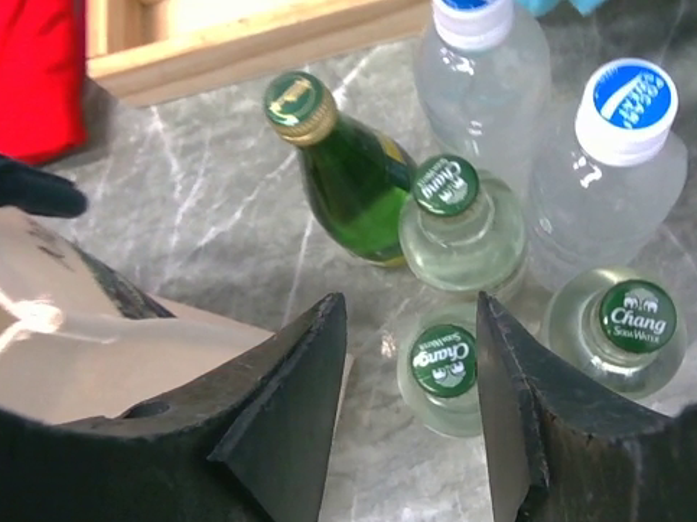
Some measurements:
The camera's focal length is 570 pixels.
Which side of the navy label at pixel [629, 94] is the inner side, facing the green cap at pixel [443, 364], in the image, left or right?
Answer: left
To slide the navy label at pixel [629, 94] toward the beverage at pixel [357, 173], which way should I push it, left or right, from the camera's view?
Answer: left
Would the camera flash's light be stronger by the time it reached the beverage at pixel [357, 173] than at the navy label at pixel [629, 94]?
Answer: no
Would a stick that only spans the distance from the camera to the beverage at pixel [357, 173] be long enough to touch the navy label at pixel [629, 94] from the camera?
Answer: yes
